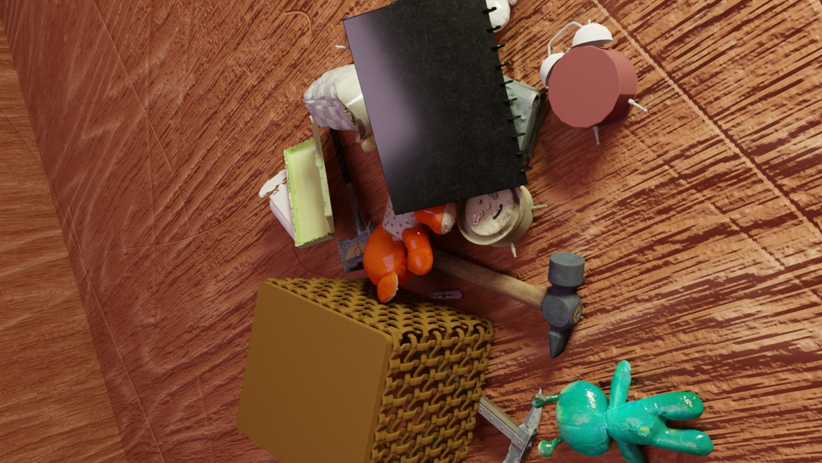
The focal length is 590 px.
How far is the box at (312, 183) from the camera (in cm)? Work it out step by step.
Opposite edges: (312, 119), (327, 239)
True span ≈ 19.8 cm
Span in the image = √((327 − 312)² + (239 − 119)²) = 121 px
Depth = focal length × true span / span in the image = 590 × 19.8 / 121 = 96.5 cm
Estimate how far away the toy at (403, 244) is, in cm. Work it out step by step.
Opposite edges: (431, 207), (382, 302)
True span ≈ 14.5 cm
Span in the image = √((431 − 382)² + (302 − 207)²) = 107 px
Depth = focal length × true span / span in the image = 590 × 14.5 / 107 = 80.0 cm
